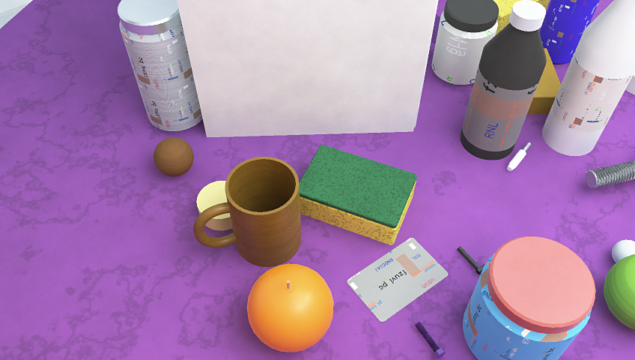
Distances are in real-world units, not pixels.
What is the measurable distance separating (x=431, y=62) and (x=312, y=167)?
26.1cm

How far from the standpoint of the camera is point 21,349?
0.53m

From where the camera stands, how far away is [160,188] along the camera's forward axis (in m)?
0.64

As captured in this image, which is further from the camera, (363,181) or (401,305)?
(363,181)

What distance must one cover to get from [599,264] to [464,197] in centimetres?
14.5

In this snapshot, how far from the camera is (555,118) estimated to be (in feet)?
2.15

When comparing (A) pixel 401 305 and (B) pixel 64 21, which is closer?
(A) pixel 401 305

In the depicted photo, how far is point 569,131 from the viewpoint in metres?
0.65

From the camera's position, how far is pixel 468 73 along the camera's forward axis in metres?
0.72

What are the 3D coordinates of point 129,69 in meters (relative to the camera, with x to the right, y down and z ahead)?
(-0.242, -0.143, 0.766)

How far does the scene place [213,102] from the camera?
0.65m

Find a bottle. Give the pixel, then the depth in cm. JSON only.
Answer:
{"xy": [505, 84], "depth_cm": 58.1}

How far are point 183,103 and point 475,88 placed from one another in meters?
0.32

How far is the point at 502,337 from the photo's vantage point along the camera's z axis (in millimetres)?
466

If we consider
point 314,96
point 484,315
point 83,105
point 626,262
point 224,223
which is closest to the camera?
point 484,315

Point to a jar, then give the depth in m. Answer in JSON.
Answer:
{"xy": [529, 301], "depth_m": 0.446}

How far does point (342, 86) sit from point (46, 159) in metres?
0.34

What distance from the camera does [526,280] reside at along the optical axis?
45.7cm

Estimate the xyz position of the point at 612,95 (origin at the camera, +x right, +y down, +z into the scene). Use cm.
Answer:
(29.8, -8.5, 59.9)
